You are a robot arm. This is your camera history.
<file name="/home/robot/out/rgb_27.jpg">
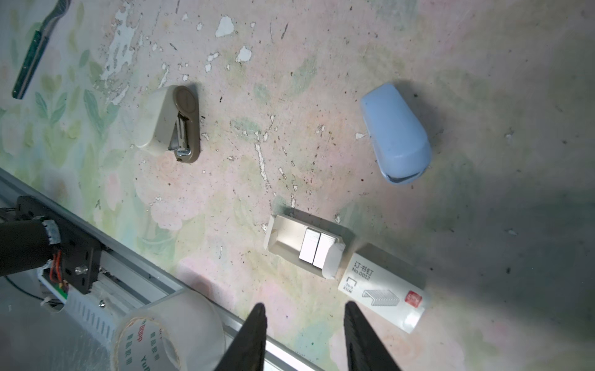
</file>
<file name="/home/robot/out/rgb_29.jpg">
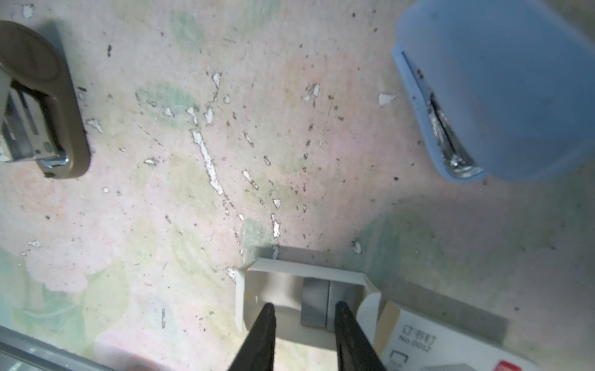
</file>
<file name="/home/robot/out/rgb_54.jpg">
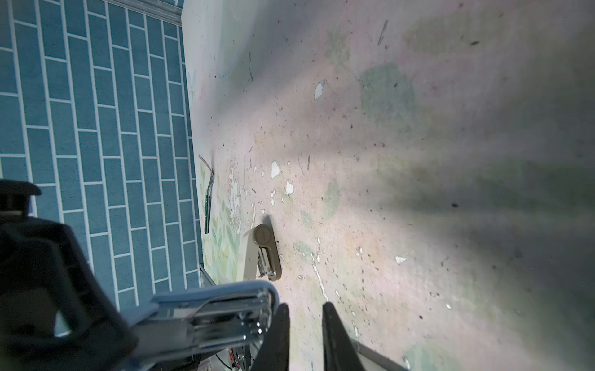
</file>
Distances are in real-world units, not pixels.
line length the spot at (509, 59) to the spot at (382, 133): 6cm
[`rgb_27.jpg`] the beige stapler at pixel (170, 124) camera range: 19cm
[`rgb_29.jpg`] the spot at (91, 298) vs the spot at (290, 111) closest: The spot at (290, 111)
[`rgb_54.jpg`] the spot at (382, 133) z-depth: 13cm
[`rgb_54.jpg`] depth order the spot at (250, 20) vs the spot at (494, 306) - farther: The spot at (250, 20)
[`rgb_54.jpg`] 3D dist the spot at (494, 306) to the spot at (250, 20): 35cm
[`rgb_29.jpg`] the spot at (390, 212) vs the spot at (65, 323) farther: The spot at (65, 323)
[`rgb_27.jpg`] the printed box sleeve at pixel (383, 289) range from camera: 15cm
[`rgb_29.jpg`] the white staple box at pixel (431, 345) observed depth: 9cm
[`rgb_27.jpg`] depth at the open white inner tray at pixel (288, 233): 18cm
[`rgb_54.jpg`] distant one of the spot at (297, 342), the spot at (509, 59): The spot at (297, 342)
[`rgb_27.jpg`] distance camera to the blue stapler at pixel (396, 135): 11cm
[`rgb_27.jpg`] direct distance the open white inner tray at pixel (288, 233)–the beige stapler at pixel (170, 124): 14cm
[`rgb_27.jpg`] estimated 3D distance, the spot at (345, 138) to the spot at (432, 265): 11cm
